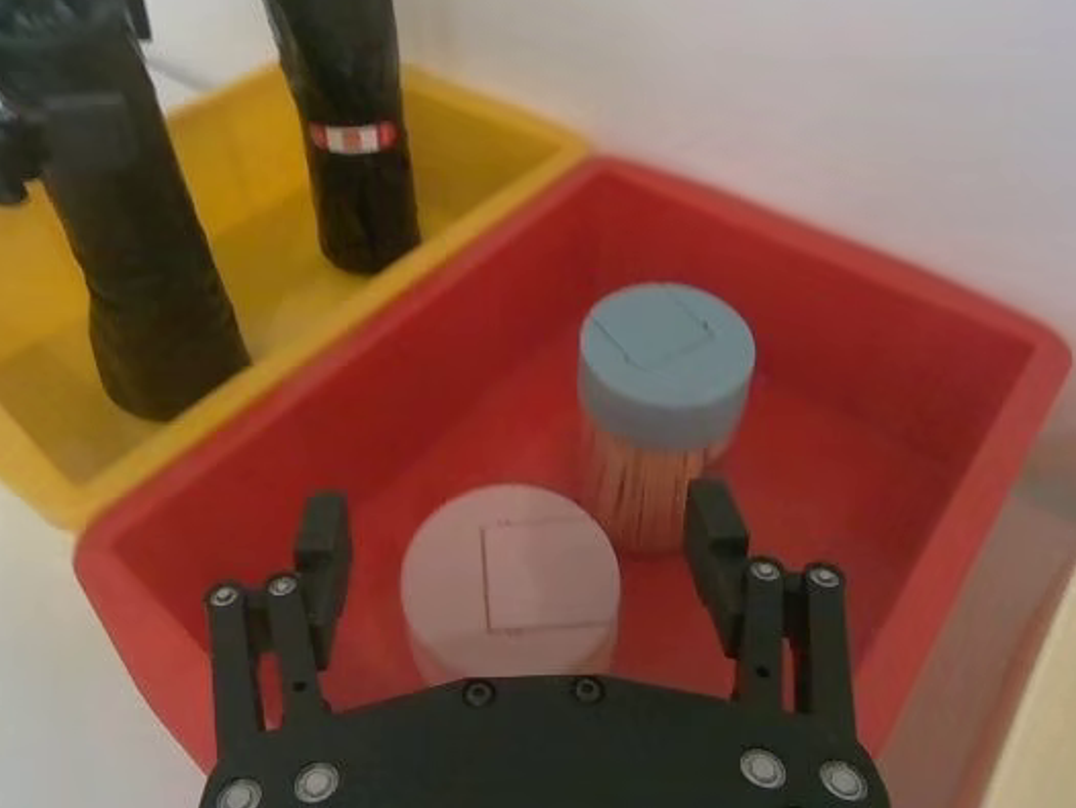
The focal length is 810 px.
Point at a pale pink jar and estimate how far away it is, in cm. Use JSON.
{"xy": [510, 592], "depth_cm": 17.2}
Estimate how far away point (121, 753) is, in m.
0.228
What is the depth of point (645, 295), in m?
0.235
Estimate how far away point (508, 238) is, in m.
0.284
